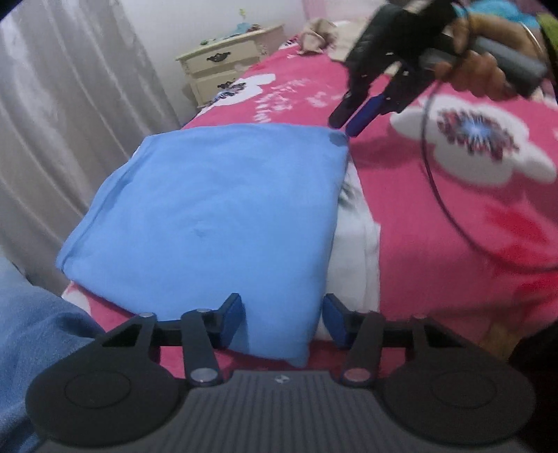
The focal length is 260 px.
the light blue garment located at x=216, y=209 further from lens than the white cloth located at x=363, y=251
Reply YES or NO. YES
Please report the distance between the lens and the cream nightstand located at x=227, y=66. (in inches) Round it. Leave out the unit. 47
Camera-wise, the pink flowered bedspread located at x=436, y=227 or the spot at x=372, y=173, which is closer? pink flowered bedspread located at x=436, y=227
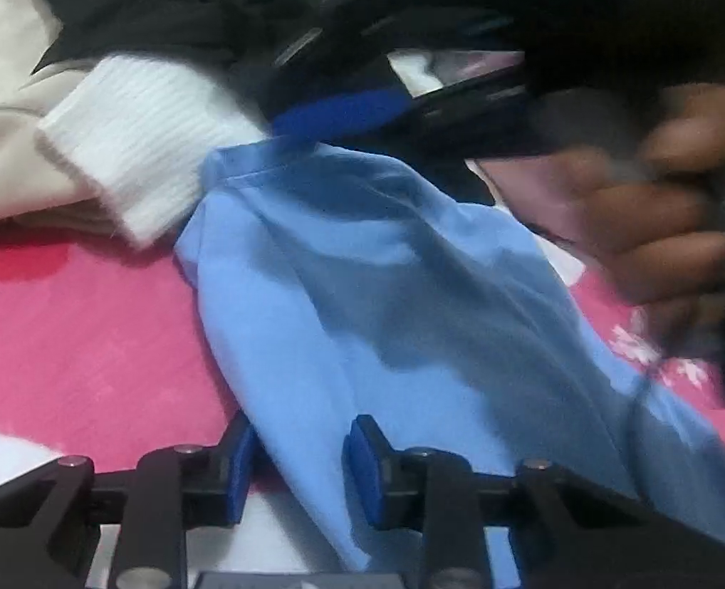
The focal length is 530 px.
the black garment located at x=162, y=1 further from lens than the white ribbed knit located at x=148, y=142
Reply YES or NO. YES
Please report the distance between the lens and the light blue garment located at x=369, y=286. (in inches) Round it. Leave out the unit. 7
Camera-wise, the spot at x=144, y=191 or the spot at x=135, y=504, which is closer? spot at x=135, y=504
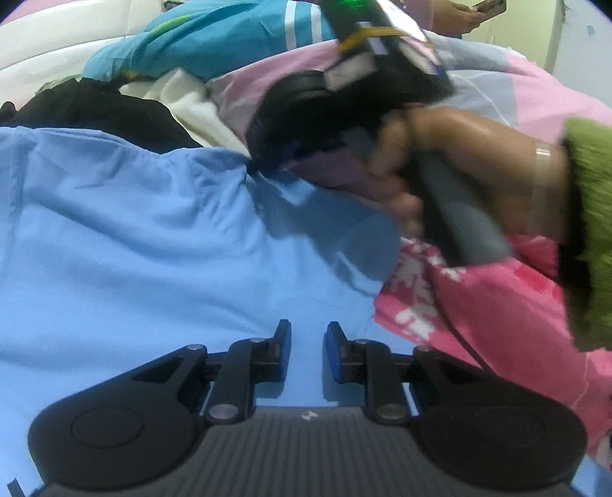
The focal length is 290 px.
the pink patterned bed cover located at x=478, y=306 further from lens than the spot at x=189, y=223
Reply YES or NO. YES
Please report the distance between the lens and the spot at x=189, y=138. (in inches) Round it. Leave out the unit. 9
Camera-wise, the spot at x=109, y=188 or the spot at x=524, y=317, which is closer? spot at x=109, y=188
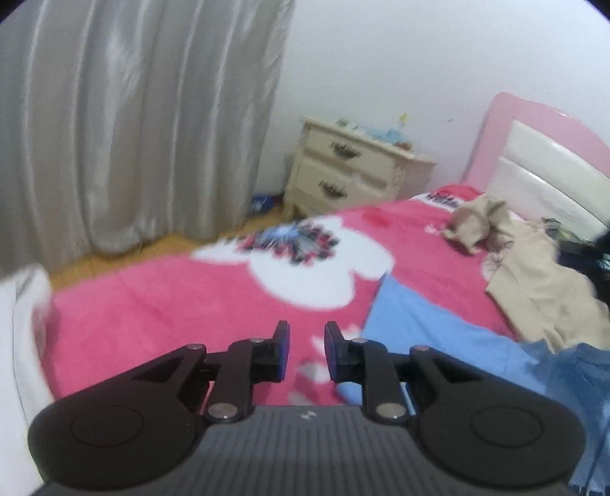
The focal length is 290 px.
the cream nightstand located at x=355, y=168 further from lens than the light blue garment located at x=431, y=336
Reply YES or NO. YES
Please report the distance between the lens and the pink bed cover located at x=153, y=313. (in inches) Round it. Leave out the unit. 7
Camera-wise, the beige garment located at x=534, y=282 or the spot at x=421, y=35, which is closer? beige garment located at x=534, y=282
